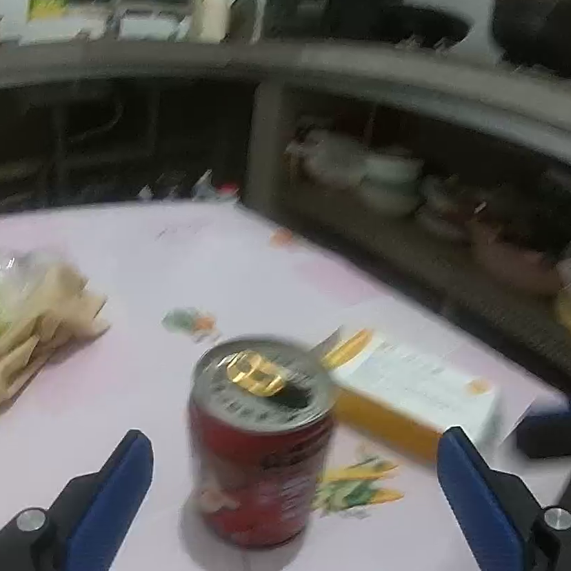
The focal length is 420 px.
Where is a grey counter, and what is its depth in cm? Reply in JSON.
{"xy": [363, 66], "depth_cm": 75.8}
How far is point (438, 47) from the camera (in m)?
0.75
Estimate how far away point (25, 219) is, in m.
0.50
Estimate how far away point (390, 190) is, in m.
1.01
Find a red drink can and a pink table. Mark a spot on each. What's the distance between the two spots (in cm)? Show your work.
Red drink can: pixel (260, 445), depth ≈ 15.1 cm
Pink table: pixel (225, 273), depth ≈ 43.9 cm
Offset across the image ≈ 11.7 cm
Depth offset = 43.9 - 15.1 = 28.8 cm
Total distance = √(offset across the image² + depth offset²) = √(11.7² + 28.8²) = 31.1 cm
